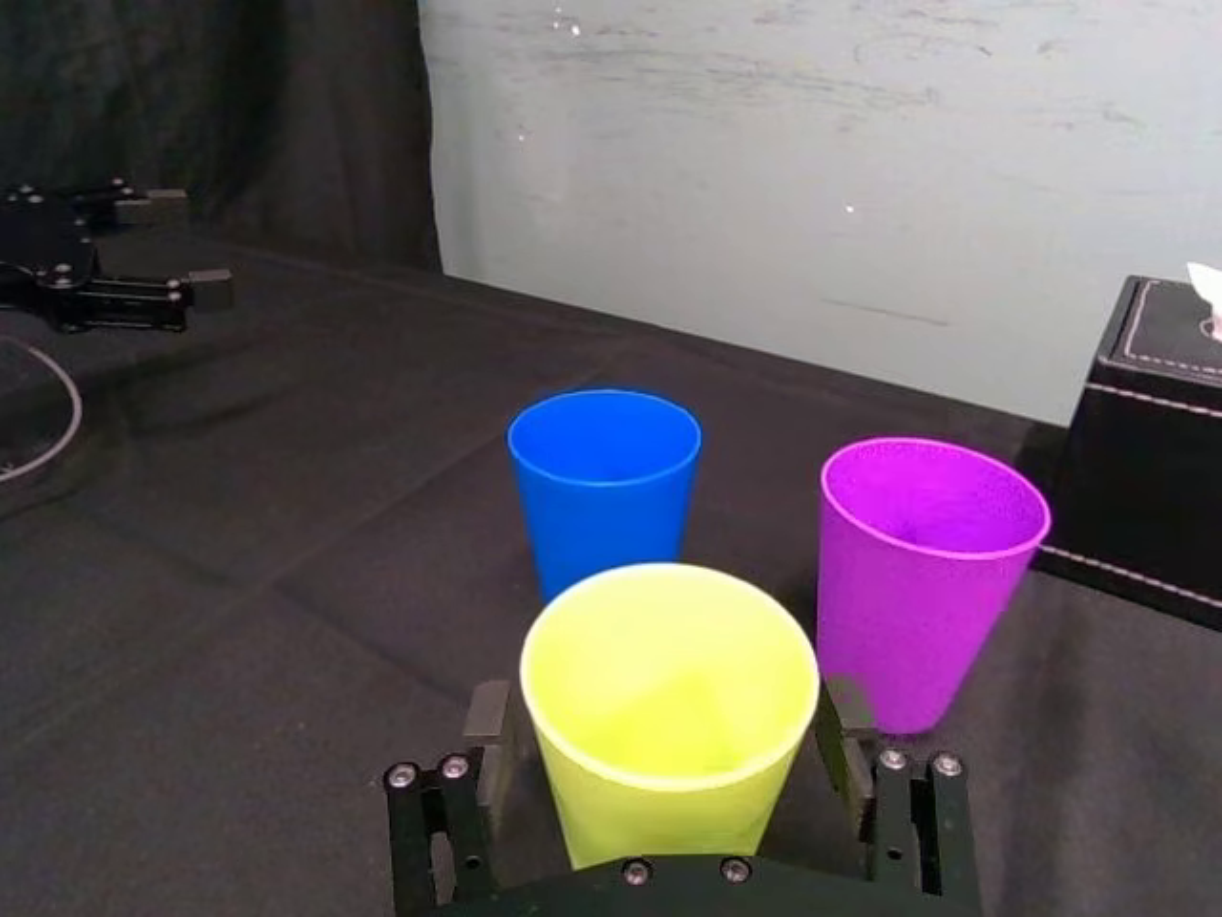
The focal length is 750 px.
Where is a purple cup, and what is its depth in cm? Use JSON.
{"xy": [930, 526], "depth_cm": 25.5}
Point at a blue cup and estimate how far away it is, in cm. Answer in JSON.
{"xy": [604, 459], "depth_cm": 28.8}
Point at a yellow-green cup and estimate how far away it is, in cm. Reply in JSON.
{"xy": [673, 677], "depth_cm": 19.7}
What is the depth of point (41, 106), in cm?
66.2
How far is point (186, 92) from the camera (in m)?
0.738
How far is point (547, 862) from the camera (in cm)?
20.6
